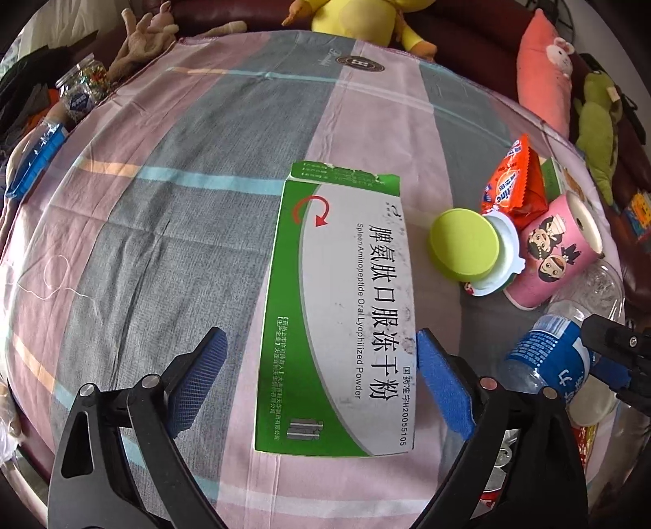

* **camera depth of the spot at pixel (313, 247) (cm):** 12.5
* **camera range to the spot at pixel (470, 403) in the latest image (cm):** 6.1
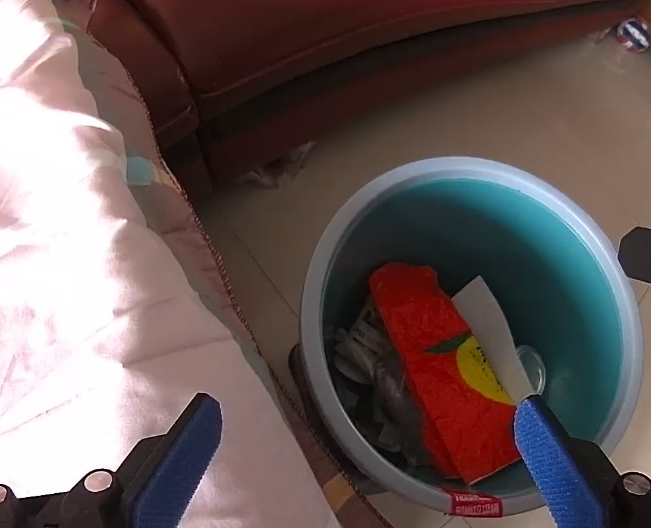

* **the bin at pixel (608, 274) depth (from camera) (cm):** 24.2
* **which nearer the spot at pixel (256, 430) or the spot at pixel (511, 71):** spot at pixel (256, 430)
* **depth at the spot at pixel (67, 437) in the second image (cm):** 12.6
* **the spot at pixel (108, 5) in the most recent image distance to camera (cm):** 39.3
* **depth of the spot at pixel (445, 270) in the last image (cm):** 37.2
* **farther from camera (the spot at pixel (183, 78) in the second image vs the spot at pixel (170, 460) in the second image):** spot at pixel (183, 78) in the second image
